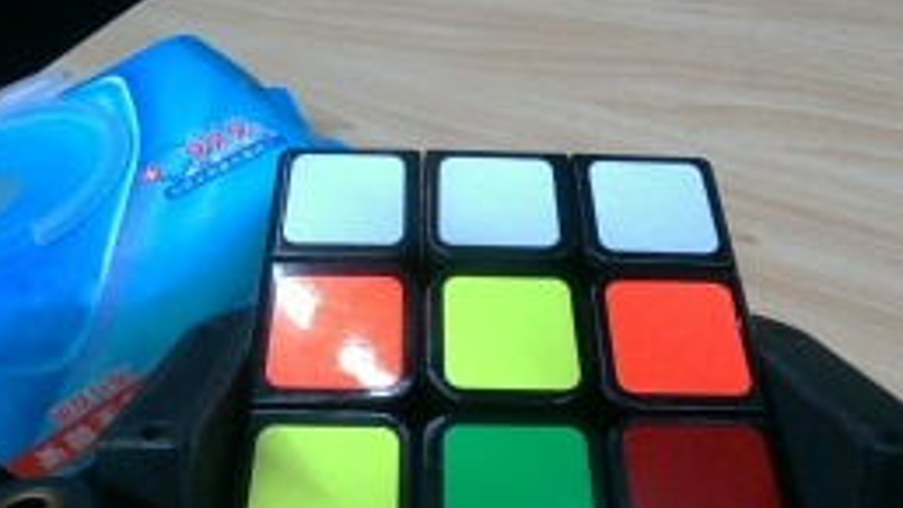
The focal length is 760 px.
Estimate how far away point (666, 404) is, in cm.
7.1
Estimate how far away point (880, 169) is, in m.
0.252
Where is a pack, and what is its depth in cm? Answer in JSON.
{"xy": [1, 278], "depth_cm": 21.3}
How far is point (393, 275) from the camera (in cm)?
7.8
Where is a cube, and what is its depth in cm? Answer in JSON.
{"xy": [512, 383], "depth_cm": 7.2}
